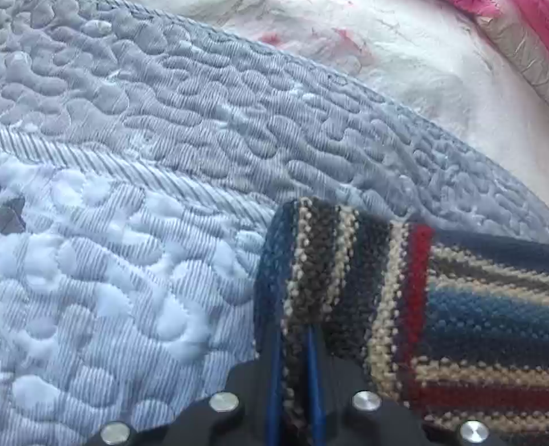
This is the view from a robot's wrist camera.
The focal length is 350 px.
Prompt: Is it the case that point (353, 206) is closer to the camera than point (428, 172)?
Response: Yes.

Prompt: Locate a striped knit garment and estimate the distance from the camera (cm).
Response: (489, 333), 11.2 cm

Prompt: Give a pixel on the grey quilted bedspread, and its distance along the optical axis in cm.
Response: (61, 247), 13.6 cm

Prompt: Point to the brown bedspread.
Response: I'd need a view that shows the brown bedspread, and this one doesn't.

